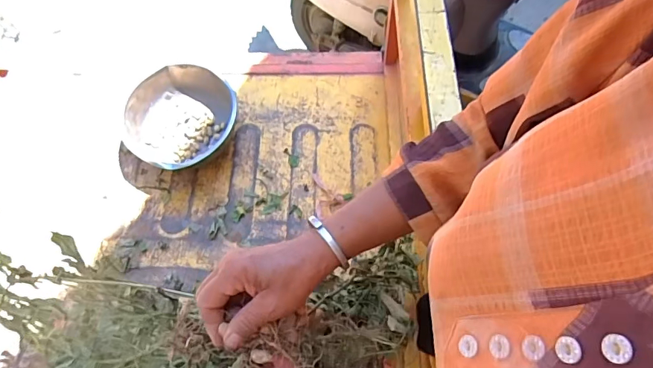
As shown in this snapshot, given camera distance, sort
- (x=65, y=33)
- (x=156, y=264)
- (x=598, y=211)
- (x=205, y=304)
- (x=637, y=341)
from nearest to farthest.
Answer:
(x=637, y=341) → (x=598, y=211) → (x=205, y=304) → (x=156, y=264) → (x=65, y=33)

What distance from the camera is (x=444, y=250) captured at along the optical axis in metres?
0.277

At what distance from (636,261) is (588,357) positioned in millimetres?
50

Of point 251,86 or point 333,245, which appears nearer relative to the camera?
point 333,245

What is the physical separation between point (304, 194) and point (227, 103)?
254 millimetres

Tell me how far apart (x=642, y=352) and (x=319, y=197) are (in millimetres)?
686

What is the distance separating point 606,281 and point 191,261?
724mm

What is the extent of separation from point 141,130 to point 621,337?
3.003 feet

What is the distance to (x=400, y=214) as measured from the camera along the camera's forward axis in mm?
374

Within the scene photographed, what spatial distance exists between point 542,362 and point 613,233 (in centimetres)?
7.3

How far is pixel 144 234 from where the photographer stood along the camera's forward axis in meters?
0.823

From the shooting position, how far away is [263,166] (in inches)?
35.12

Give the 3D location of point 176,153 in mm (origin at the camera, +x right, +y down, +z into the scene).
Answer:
(-318, -64, 899)

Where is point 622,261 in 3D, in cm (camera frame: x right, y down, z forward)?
(13.8, 3.6, 19.9)

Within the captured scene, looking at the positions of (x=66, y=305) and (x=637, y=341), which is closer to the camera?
(x=637, y=341)

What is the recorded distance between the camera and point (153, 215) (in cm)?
84.7

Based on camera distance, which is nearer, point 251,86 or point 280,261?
point 280,261

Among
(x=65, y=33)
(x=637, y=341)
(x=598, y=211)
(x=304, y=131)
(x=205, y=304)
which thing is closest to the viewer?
(x=637, y=341)

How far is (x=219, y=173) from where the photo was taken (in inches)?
35.10

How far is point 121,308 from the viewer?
49.5cm

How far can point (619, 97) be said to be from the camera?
21.0 cm

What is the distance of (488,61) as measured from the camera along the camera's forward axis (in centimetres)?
131.8

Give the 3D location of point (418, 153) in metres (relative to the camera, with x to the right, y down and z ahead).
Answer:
(0.084, -0.028, 0.390)
